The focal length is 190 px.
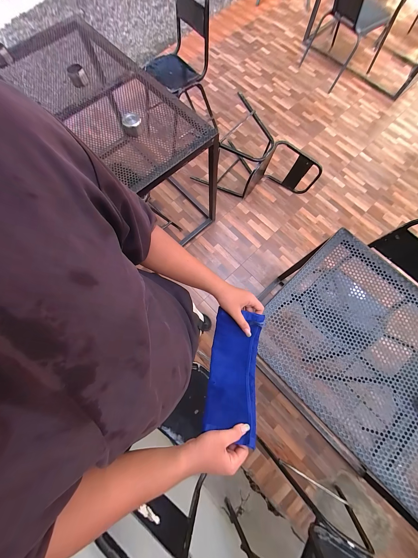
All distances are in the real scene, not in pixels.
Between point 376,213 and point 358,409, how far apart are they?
161.8 centimetres

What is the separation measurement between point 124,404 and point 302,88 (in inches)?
114.66

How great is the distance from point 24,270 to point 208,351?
1.29 metres

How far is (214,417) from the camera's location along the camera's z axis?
1.411 feet

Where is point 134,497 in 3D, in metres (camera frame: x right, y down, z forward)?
(-0.117, 0.342, 0.304)

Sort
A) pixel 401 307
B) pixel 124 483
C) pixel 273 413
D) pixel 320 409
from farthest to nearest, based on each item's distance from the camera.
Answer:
pixel 273 413 > pixel 401 307 > pixel 320 409 > pixel 124 483

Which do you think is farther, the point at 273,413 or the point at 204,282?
the point at 273,413

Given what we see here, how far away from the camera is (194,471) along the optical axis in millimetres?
345

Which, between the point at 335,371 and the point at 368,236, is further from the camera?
the point at 368,236

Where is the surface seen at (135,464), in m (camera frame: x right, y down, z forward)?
(-0.127, 0.319, 0.333)

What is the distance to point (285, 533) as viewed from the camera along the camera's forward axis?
3.412 ft

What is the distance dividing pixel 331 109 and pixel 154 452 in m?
2.81

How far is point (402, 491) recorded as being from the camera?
555 mm

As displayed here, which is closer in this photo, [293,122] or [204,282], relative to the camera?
[204,282]

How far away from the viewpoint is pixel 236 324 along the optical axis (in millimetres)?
488

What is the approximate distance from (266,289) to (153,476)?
120.8 centimetres

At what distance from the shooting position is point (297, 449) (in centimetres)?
118.4

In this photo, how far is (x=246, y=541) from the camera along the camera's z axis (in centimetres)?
96.7

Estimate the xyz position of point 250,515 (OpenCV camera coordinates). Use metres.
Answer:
(0.232, 1.316, 1.080)

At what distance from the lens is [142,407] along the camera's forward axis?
268 millimetres

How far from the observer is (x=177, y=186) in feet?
5.36

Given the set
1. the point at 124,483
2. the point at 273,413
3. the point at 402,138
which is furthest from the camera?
the point at 402,138

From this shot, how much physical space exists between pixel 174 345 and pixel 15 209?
26.4cm
